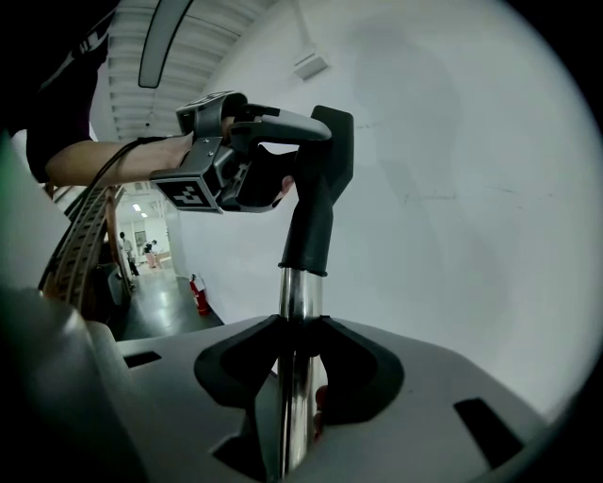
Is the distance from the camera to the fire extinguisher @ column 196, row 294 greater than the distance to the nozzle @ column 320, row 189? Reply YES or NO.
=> YES
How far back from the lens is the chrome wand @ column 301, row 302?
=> about 9.8 centimetres
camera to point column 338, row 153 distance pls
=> about 13.9 centimetres
